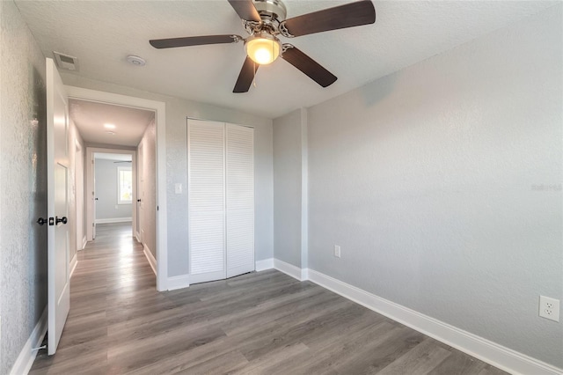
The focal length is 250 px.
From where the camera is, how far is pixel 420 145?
6.95 feet

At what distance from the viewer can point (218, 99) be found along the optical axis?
3012 millimetres

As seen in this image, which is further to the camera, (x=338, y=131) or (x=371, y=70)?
(x=338, y=131)

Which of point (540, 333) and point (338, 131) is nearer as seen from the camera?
point (540, 333)

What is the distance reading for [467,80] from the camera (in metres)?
1.84

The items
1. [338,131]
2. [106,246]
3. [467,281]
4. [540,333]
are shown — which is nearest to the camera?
[540,333]

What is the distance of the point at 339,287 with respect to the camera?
9.25ft

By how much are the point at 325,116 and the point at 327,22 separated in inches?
71.0

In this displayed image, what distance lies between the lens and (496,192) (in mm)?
1704

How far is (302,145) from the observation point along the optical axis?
10.6ft

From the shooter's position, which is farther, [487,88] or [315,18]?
[487,88]

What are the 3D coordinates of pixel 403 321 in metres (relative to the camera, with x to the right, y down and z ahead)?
(1.06, 1.17, 2.21)

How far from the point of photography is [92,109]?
3.25 metres

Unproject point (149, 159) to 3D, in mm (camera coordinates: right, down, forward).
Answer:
(-2048, -431, 3953)

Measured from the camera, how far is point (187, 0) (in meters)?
1.44

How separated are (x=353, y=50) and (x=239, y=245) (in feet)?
8.58

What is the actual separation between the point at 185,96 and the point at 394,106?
88.1 inches

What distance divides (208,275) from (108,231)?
17.2 feet

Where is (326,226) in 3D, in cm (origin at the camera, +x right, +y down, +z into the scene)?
(54, 46, 301)

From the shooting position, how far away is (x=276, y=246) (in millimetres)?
3711

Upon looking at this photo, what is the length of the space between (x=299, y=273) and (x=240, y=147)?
1.83 m

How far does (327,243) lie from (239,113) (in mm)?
2051

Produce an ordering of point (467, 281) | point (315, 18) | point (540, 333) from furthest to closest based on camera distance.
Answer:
point (467, 281), point (540, 333), point (315, 18)
